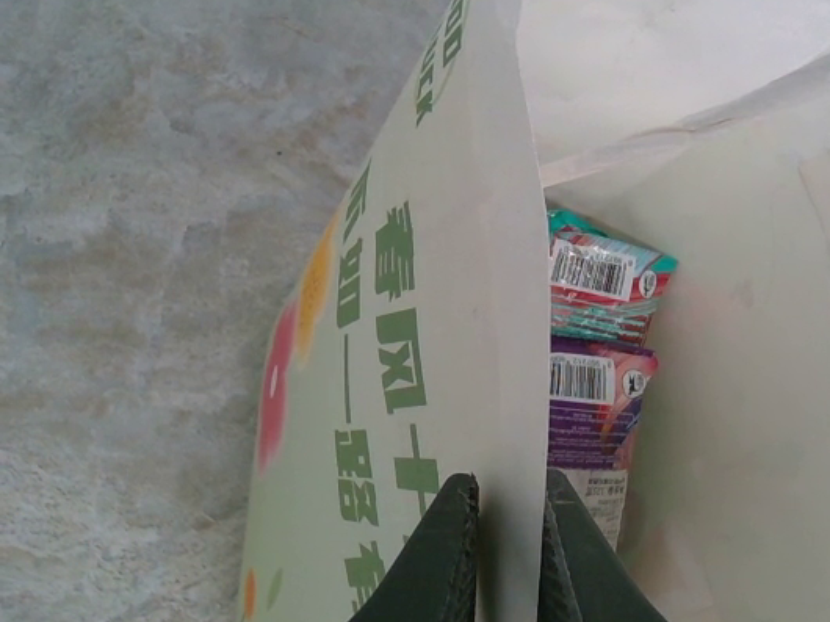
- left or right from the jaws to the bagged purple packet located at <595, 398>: right
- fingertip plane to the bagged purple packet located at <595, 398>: 11.6 cm
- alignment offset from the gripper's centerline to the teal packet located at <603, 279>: right 4.0 cm, then down 3.7 cm
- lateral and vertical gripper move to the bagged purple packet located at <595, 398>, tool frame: right 3.4 cm, then down 6.8 cm
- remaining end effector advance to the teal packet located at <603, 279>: 15.5 cm
